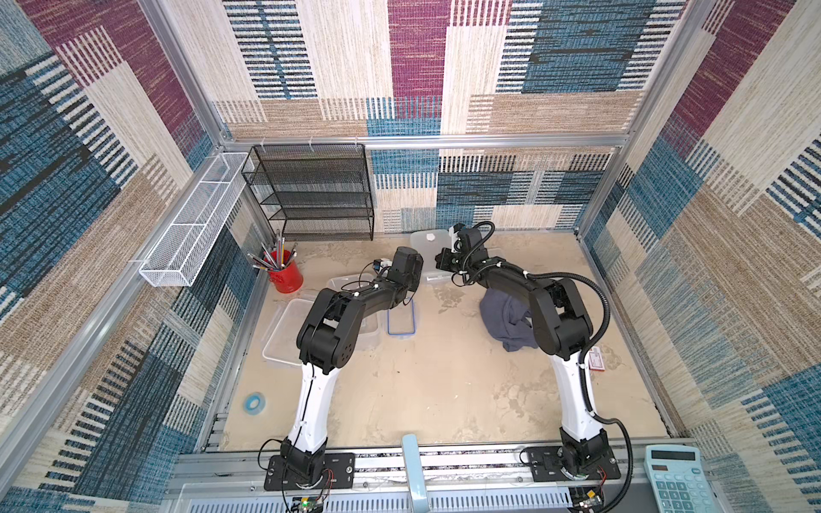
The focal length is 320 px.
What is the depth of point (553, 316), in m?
0.60
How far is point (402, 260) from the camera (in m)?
0.83
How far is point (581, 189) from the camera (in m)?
1.12
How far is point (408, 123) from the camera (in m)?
0.93
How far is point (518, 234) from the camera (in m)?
1.24
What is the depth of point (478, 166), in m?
1.06
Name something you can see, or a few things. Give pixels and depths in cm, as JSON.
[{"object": "black mesh shelf rack", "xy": [313, 189], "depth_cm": 110.8}]
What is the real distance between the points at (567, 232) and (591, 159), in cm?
30.2
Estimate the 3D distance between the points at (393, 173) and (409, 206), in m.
0.15
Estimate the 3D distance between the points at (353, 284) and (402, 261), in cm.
13.7
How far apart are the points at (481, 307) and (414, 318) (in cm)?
20.9
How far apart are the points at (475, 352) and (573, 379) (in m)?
0.35
